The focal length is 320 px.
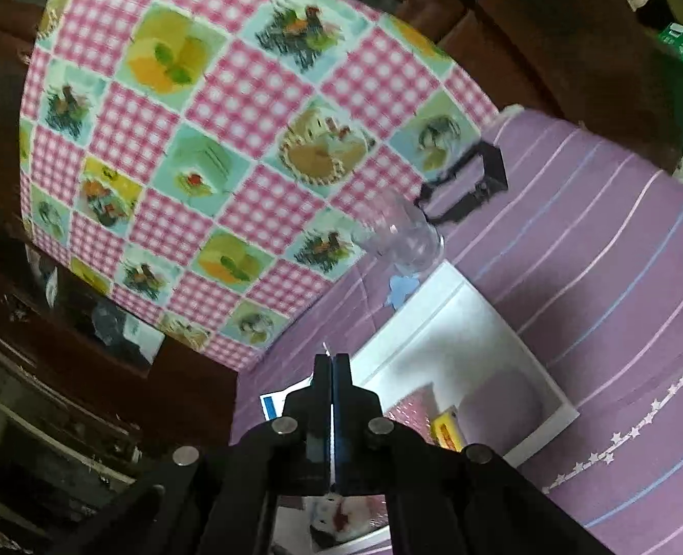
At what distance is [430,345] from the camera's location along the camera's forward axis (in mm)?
317

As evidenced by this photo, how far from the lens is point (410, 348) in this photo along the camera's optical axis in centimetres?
33.9

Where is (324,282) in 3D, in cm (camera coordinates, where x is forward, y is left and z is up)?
(58.8, 3.1, -1.0)

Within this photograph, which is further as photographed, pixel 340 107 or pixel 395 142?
pixel 395 142

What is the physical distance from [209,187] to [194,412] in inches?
32.85

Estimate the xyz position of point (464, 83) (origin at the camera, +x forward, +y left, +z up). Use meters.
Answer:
(0.371, -0.182, 0.283)

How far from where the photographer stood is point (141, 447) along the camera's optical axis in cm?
116.9

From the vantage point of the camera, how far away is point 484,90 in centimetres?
38.5

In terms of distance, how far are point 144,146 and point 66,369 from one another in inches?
37.99

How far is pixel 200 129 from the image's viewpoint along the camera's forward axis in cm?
34.8

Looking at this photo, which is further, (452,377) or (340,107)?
(340,107)

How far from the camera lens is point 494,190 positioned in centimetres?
33.4

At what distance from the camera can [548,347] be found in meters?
0.206

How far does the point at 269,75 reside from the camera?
12.50 inches

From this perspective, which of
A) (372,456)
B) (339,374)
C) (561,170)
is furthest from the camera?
(561,170)

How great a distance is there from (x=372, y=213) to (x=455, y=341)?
17.9cm

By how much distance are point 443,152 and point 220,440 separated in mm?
1210

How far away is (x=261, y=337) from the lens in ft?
2.164

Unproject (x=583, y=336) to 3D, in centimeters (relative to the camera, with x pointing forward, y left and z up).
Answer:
(18.2, -18.3, -4.3)

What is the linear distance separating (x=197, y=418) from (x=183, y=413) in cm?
5.4

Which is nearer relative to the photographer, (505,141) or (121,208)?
(505,141)

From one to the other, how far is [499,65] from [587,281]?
0.372m

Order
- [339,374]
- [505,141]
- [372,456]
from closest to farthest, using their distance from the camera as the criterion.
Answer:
1. [372,456]
2. [339,374]
3. [505,141]
